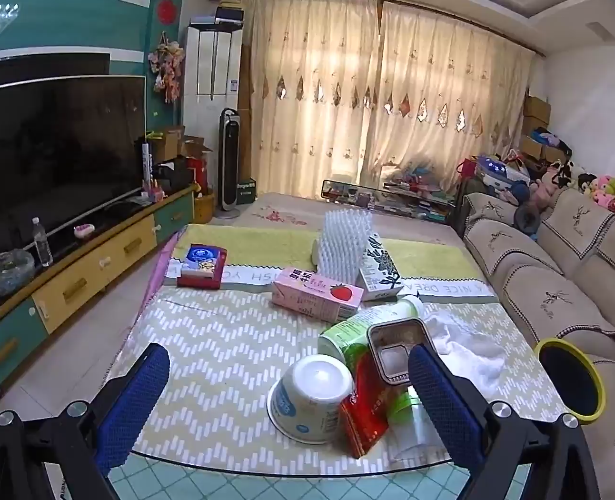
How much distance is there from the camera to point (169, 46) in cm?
180.8

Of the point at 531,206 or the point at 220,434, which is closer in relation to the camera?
the point at 220,434

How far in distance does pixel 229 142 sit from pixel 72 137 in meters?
1.35

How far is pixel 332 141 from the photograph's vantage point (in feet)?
9.26

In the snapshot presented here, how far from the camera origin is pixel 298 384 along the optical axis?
0.788 feet

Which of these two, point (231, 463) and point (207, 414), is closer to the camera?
point (231, 463)

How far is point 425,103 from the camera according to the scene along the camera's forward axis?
2.45 metres

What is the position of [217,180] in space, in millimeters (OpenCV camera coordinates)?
(-796, -636, 2496)

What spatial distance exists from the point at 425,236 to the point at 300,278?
6.603ft

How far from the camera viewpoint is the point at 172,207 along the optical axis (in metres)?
1.90

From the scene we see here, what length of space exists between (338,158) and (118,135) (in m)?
2.08

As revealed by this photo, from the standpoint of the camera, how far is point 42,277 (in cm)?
87.8

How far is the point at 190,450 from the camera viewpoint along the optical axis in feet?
0.67

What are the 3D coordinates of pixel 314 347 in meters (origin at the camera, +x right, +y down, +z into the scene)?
(0.010, 0.121, 0.349)

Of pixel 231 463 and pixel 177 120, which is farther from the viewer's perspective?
pixel 177 120

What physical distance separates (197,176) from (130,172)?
637 millimetres

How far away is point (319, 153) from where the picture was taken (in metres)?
2.86
